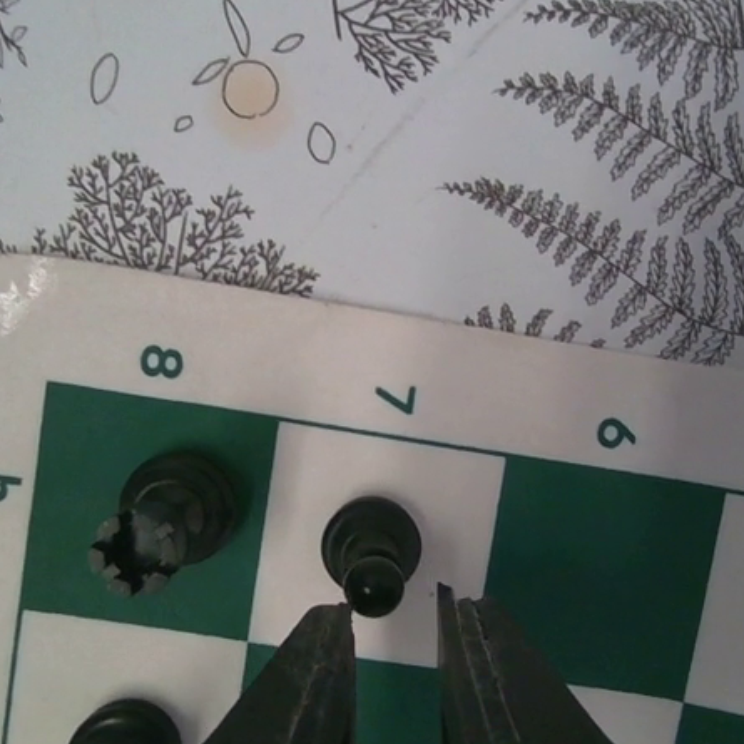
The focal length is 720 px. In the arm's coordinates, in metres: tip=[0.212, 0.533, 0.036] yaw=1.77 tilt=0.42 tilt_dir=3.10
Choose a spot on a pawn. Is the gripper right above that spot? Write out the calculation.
Pawn: pixel (372, 544)
Going straight down, the gripper lands at: (399, 589)
Error right in the picture ≈ -0.005 m
Error up in the picture ≈ 0.010 m
Picture right, in the arm's axes = (cos(yaw), sin(yaw)) = (cos(1.77), sin(1.77)) = (-0.198, 0.980)
Picture up, in the arm's axes = (-sin(yaw), cos(yaw)) = (-0.980, -0.198)
Move = error right · picture right + error up · picture up = -0.005 · (-0.198, 0.980) + 0.010 · (-0.980, -0.198) = (-0.009, -0.007) m
Goal = tip + move = (0.212, 0.533) + (-0.009, -0.007) = (0.203, 0.526) m
Distance to move = √((-0.009)² + (-0.007)²) = 0.011 m
Lined up (within 0.02 m)? 0.011 < 0.02, so yes
